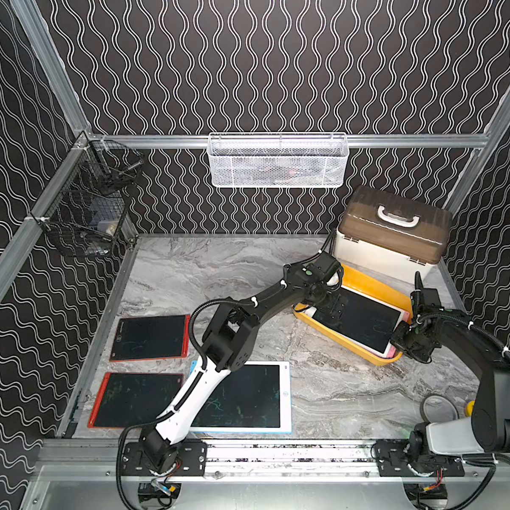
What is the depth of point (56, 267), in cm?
82.6
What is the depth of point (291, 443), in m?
0.789
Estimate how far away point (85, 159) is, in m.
0.901
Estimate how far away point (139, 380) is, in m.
0.880
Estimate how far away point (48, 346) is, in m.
0.799
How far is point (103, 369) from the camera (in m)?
0.899
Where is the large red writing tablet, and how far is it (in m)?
(123, 399), 0.852 m
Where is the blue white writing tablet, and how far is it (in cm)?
(257, 397), 85.5 cm
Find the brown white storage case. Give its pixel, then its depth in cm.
(393, 236), 99.2 cm
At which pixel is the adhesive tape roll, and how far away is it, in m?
(434, 407), 0.835 m
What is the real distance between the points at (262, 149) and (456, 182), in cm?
80.8
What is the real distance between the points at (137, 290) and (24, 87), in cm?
60.8
